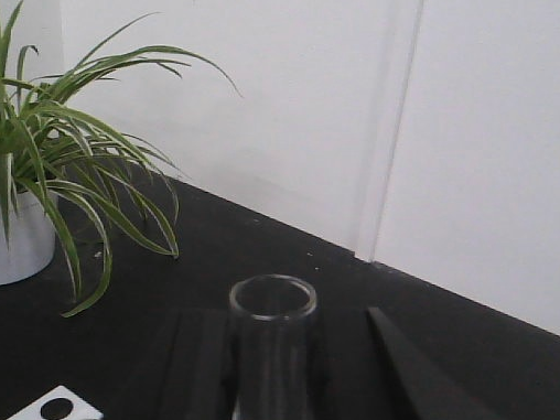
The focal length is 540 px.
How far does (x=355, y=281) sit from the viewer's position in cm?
78.3

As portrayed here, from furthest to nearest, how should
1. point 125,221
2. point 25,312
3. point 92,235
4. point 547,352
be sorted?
point 92,235 → point 125,221 → point 547,352 → point 25,312

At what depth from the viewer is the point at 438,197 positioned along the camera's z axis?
29.76 inches

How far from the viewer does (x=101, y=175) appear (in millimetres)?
782

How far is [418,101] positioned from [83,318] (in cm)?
50.6

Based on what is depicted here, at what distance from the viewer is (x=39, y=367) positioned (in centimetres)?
56.1

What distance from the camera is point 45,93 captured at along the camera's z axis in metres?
0.661

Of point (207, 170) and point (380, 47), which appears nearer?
point (380, 47)

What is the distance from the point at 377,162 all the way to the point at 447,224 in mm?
130

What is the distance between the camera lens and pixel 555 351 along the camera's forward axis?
0.691 m

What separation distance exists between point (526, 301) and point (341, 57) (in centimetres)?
41.6

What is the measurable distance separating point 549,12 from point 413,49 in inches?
6.27

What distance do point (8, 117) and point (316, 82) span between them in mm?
421

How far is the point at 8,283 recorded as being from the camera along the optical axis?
2.246 feet

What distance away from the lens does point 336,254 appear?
85.0cm

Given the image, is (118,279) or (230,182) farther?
(230,182)

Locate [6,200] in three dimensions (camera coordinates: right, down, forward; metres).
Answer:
(-0.251, -0.009, 0.498)

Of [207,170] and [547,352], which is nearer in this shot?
[547,352]

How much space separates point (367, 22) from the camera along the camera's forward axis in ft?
2.410

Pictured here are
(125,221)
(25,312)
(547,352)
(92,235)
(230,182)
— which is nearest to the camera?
(25,312)

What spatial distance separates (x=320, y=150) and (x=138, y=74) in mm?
406

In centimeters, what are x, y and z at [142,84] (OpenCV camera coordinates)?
(-25.8, -23.7, 101.8)

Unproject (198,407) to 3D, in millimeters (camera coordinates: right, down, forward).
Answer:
(-13, 31, 86)
